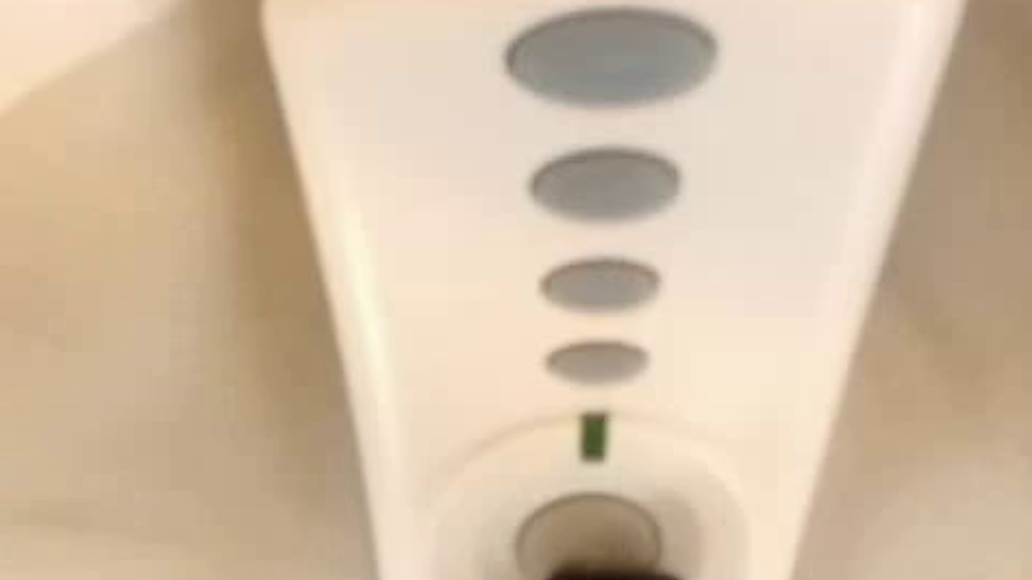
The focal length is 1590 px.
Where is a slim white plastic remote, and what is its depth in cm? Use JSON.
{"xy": [613, 27], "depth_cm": 11.8}
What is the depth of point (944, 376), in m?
0.155
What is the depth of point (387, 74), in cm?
12.1
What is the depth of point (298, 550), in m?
0.173
